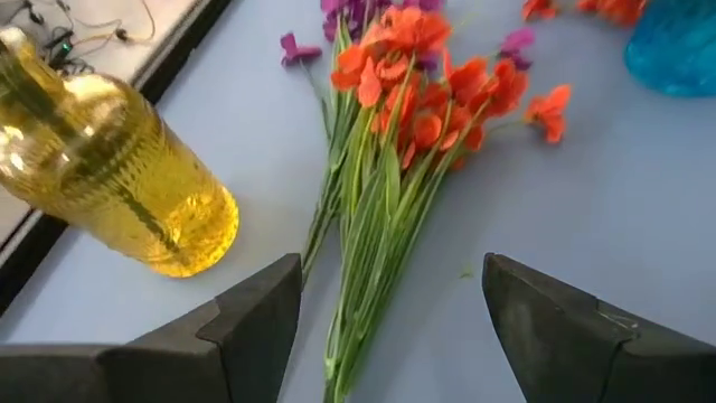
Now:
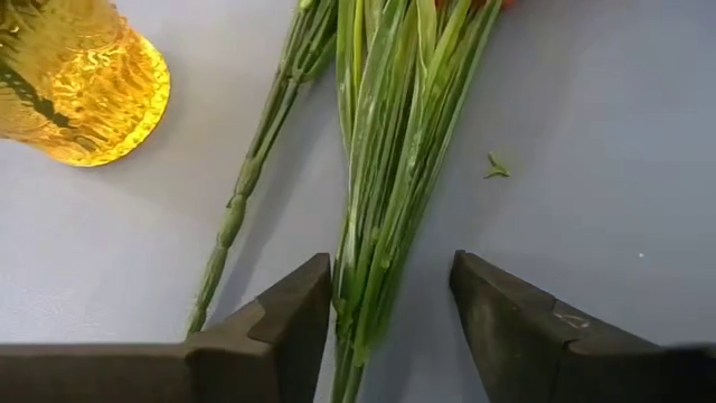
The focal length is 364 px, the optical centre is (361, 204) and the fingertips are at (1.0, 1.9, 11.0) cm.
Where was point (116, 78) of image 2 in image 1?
[208, 217]
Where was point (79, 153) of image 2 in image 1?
[177, 268]
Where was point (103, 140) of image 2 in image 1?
[195, 258]
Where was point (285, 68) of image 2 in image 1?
[323, 209]
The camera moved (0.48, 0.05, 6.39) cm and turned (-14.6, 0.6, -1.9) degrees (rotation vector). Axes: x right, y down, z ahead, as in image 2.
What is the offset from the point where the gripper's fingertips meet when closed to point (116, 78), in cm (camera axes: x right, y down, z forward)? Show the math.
Same point in image 1: (208, 217)
Lens distortion: small
Without the rotation = (208, 217) rotated by (14.6, -0.6, 1.9) degrees = (201, 117)
Disparity in x = 201 - 116 = 85 px
Pixels from centre = 201 - 361 = -160 px
Depth = (focal length * move right - pixels from centre * move ahead) / disparity = (364 * 0.48 - (-160) * 6.39) / 85 = (174.72 - (-1022.4)) / 85 = 1197.12 / 85 = 14.1 cm
Right of the camera ~ -9.6 cm
Down from the camera ~ -5.0 cm
From the fingertips = (right, down, depth) - fingertips = (-9.6, -5.0, 14.1) - (1.0, 1.9, 11.0) = (-10.6, -6.9, 3.1) cm
Between the fingers? no
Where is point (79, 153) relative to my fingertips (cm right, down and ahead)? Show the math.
Same point in image 1: (177, 268)
Lens distortion: small
Without the rotation = (177, 268) rotated by (14.6, -0.6, 1.9) degrees = (174, 168)
Disparity in x = 174 - 79 = 95 px
Pixels from centre = 174 - 361 = -187 px
Depth = (focal length * move right - pixels from centre * move ahead) / disparity = (364 * 0.48 - (-187) * 6.39) / 95 = (174.72 - (-1194.93)) / 95 = 1369.65 / 95 = 14.4 cm
Right of the camera = (x - centre x) * depth / focal length = (79 - 361) * 14.4 / 364 = -11.2 cm
Down from the camera = (y - centre y) * depth / focal length = (153 - 204) * 14.4 / 364 = -2.0 cm
From the fingertips = (right, down, depth) - fingertips = (-11.2, -2.0, 14.4) - (1.0, 1.9, 11.0) = (-12.2, -3.9, 3.4) cm
Between the fingers? no
